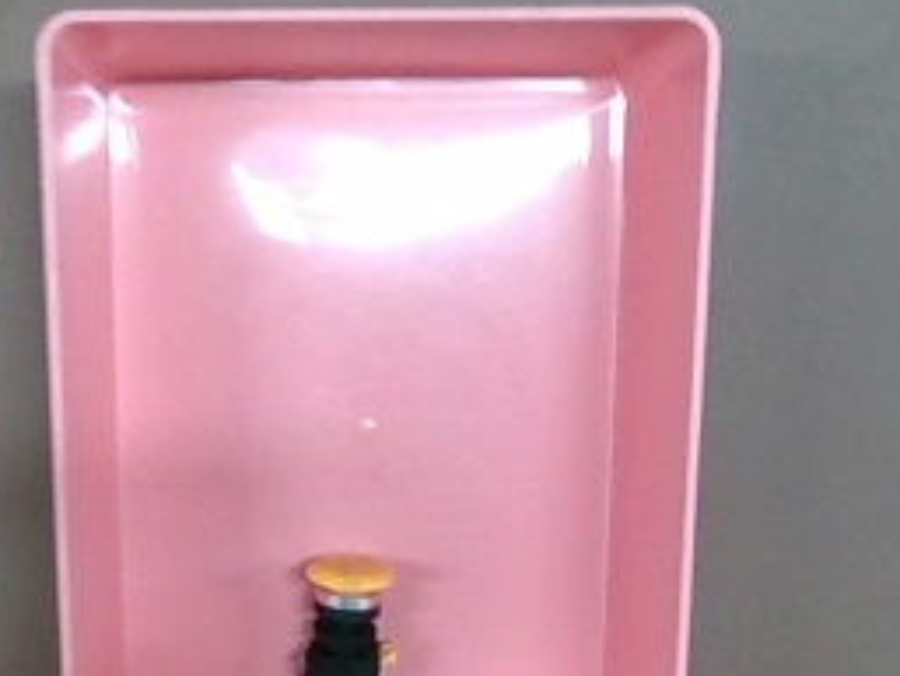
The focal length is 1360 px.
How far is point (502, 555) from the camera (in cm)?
61.2
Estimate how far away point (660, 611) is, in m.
0.537
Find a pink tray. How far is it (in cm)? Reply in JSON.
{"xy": [376, 260], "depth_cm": 58.6}
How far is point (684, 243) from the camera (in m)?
0.502
